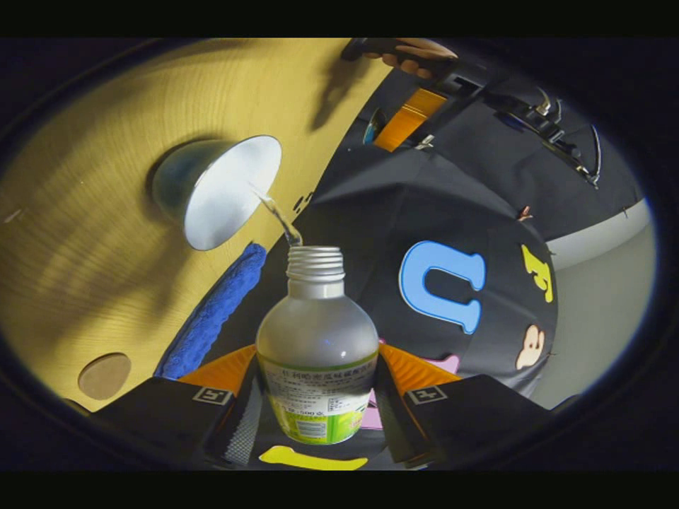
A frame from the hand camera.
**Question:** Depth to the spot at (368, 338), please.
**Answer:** 9.8 cm

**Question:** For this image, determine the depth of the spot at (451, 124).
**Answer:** 53.0 cm

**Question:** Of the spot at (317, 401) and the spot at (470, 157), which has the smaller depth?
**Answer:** the spot at (317, 401)

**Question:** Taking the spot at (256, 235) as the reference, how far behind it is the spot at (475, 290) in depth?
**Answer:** 20.0 cm

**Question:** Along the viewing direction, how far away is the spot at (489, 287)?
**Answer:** 57.7 cm

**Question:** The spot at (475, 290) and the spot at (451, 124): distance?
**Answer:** 57.5 cm

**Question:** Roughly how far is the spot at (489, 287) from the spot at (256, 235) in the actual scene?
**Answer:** 65.6 cm

